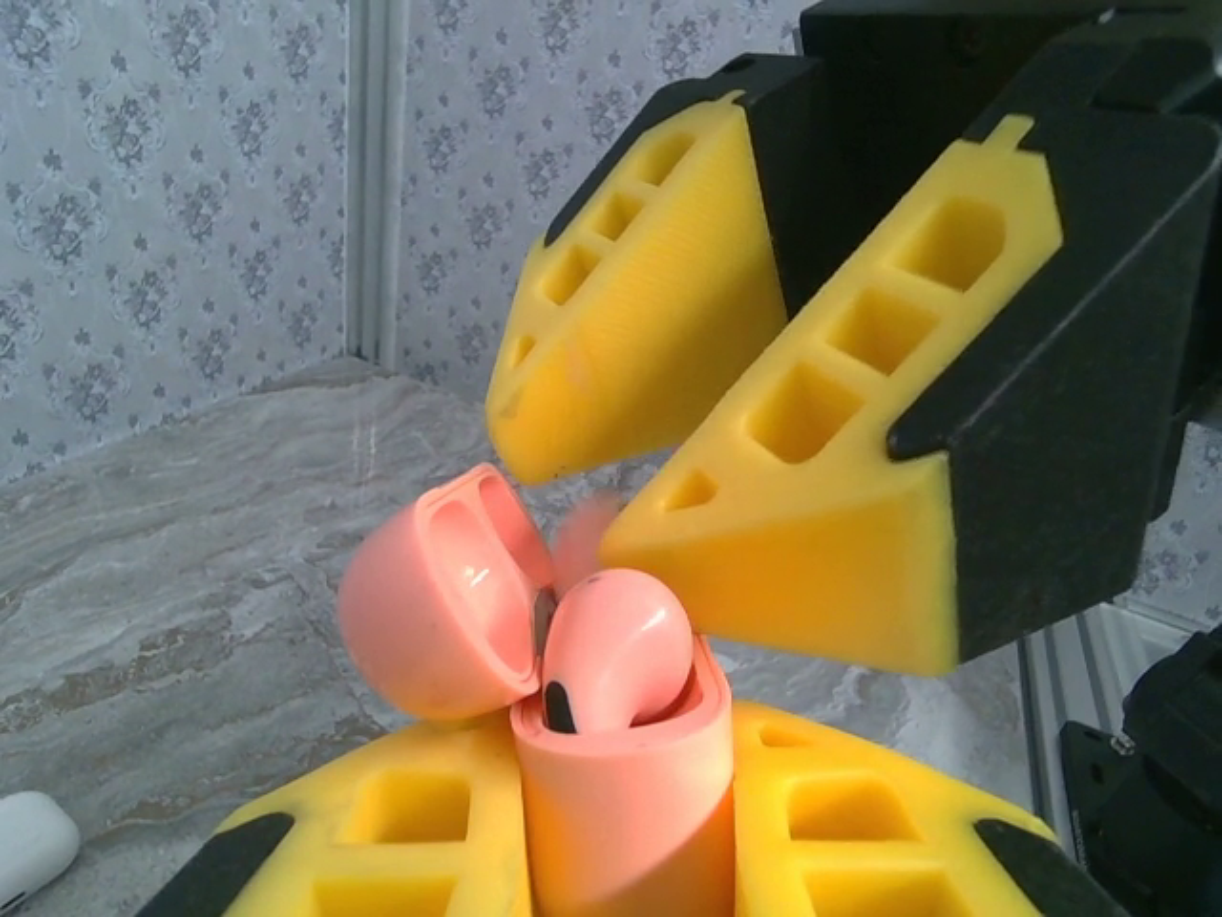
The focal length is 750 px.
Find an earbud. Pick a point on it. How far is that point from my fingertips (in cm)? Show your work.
Where the fingertips would meet: pixel (622, 736), depth ≈ 9.3 cm
Earbud: pixel (617, 654), depth ≈ 6.9 cm
Ahead = object depth − fingertip depth = 6.9 − 9.3 = -2.4 cm
Right of the fingertips ≈ -0.1 cm
Down from the fingertips ≈ -1.7 cm
Total distance = √(ahead² + right² + down²) = √((-2.4)² + (-0.1)² + (-1.7)²) = 2.9 cm
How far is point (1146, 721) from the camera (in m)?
0.342
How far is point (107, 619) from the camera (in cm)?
44.0
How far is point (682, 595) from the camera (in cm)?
7.9
